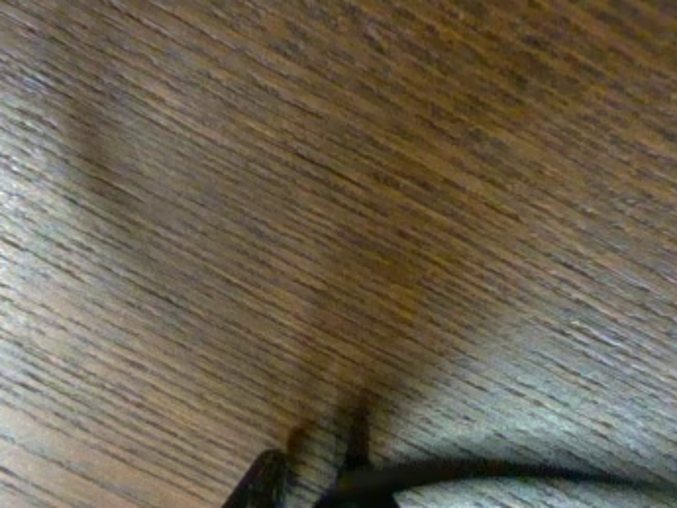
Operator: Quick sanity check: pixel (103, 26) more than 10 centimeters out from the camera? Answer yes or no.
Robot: no
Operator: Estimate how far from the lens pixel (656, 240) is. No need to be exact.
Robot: about 7 centimeters
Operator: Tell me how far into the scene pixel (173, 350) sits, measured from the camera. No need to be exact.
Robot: about 9 centimeters
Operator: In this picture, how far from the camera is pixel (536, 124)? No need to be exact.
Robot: about 7 centimeters
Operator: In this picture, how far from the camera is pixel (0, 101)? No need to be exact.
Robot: about 8 centimeters
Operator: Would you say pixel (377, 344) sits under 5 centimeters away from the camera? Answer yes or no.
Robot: no
